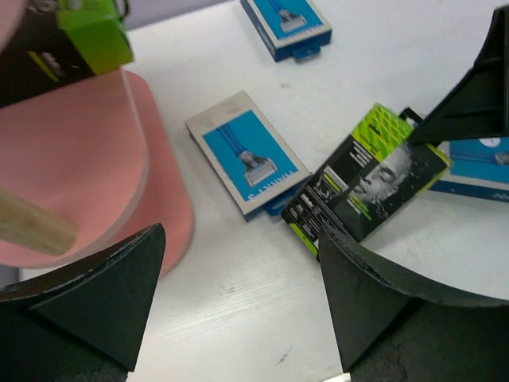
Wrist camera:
Prompt: Which half of the photo would a careless crop have to discard to lose the black-and-lime pack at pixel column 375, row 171, left or right?
Response: Right.

Prompt: Which side of the black-and-lime pack do I nudge, right or left, so it ends up closer to the middle of the image?
Response: Right.

